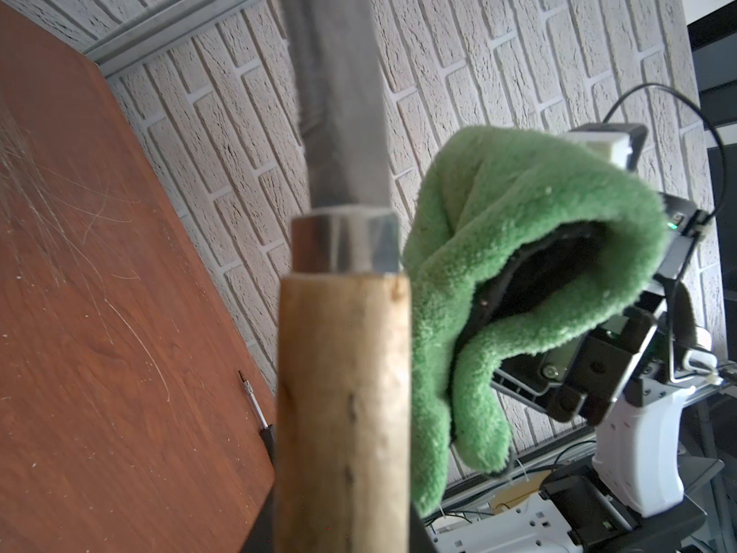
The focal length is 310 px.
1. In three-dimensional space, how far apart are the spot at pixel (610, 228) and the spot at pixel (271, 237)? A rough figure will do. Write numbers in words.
fifty-four centimetres
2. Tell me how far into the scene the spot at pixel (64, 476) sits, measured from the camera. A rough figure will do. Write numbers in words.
eighteen centimetres
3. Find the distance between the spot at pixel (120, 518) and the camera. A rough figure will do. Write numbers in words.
twenty-one centimetres
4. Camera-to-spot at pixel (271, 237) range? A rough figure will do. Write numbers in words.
fifty-seven centimetres
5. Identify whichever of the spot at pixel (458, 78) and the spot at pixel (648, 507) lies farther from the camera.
the spot at pixel (458, 78)
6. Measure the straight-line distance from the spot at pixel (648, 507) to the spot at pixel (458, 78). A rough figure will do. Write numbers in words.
sixty centimetres
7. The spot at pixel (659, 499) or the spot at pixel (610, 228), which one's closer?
the spot at pixel (610, 228)
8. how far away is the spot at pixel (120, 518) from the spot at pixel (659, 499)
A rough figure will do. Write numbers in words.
fifty-one centimetres
